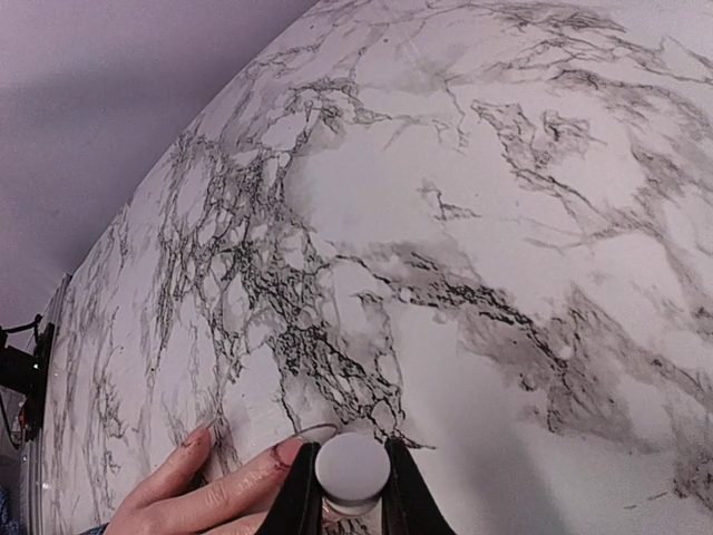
How far off is the point at column 623, row 395 from whoever took this picture?
Answer: The camera sees the point at column 623, row 395 at a depth of 88 mm.
Depth estimate for the point at column 564, row 173, please.
Answer: The point at column 564, row 173 sits 133 mm from the camera.
What's the distance to the point at column 565, row 343 from the camera position?
Answer: The depth of the point at column 565, row 343 is 106 mm.
Quick one: depth of the point at column 342, row 22?
Answer: In camera coordinates, the point at column 342, row 22 has a depth of 348 mm.
Out of the point at column 436, row 64 and the point at column 607, row 61, which one is the farther away?
Answer: Comparing the point at column 436, row 64 with the point at column 607, row 61, the object at greater depth is the point at column 436, row 64.
Report the depth value at the point at column 71, row 488.
Answer: Along the camera's viewing axis, the point at column 71, row 488 is 243 mm out.
how far the point at column 71, row 488 from the point at column 564, row 173
Answer: The segment joining the point at column 71, row 488 and the point at column 564, row 173 has a length of 425 mm.
